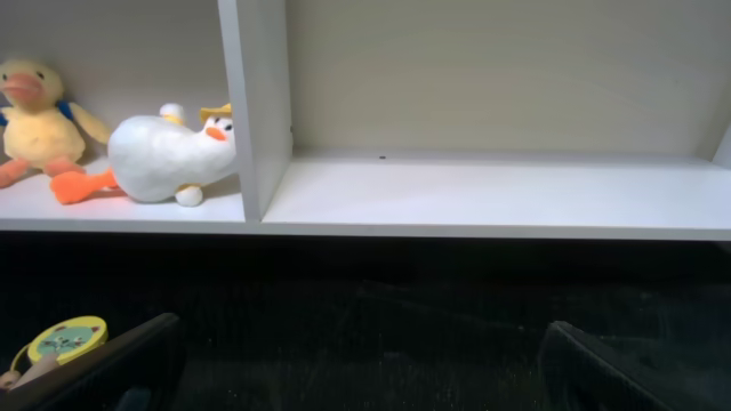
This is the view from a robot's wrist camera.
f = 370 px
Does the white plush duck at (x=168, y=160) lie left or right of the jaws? left
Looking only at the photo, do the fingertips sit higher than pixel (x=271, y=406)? yes
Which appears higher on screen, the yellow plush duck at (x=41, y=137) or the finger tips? the yellow plush duck at (x=41, y=137)
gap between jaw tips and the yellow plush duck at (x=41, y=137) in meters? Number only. 0.445
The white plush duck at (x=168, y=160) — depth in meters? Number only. 0.330
